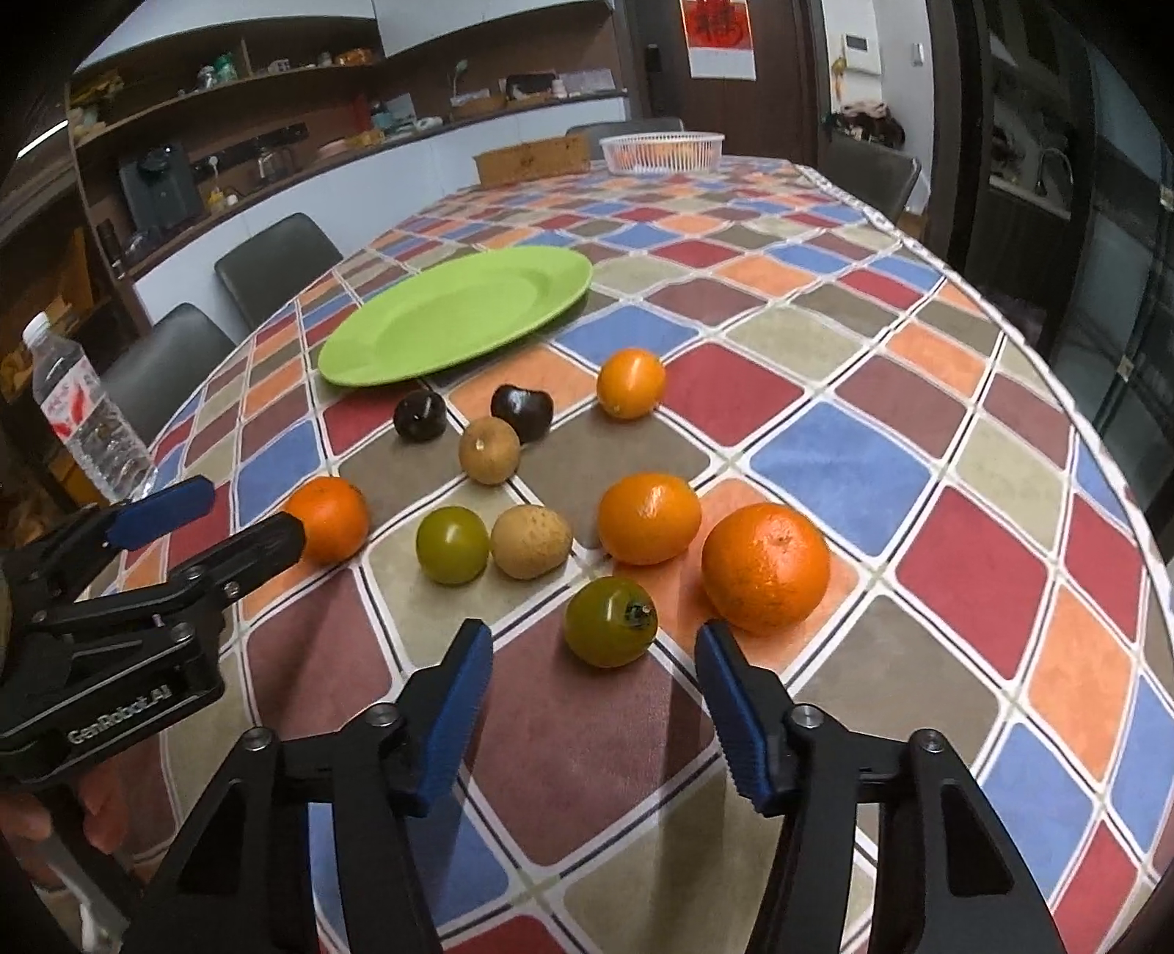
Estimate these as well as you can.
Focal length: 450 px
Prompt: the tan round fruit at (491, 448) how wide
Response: Around 2.6 cm.

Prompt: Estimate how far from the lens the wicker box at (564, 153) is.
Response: Around 76.9 cm.

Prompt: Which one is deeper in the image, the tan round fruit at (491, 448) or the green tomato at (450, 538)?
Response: The tan round fruit.

